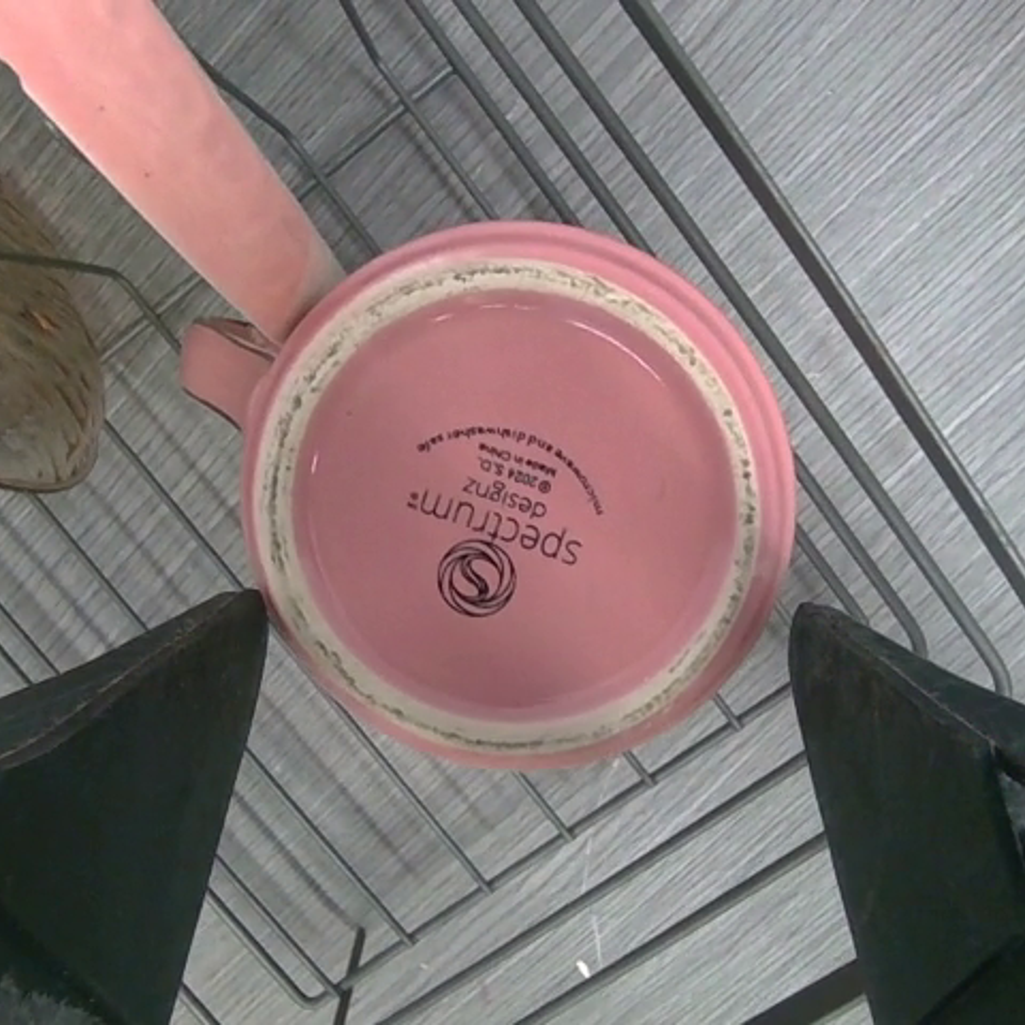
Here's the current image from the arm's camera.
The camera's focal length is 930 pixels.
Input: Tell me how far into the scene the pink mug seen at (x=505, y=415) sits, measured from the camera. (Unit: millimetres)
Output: Roughly 138 mm from the viewpoint.
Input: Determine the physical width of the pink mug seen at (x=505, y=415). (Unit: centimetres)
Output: Approximately 8.2 cm.
